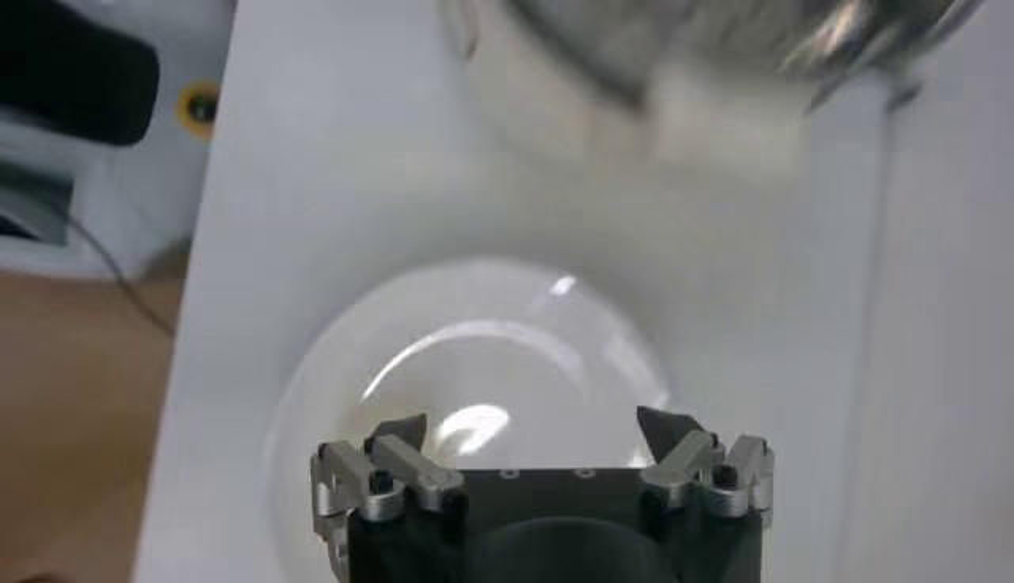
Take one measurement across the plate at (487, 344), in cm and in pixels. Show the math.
Physical span ≈ 29.1 cm
Edge pixels: (264, 467), (633, 328)
Span in the image = √((633 − 264)² + (467 − 328)²) = 394 px
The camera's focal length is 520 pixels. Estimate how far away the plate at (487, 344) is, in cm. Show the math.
Distance = focal length × physical span / span in the image = 520 × 29.1 / 394 = 38.4 cm
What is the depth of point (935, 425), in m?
0.523
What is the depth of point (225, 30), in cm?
85.5
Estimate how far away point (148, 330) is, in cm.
101.6
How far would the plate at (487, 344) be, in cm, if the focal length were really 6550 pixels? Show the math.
Distance = focal length × physical span / span in the image = 6550 × 29.1 / 394 = 483.8 cm
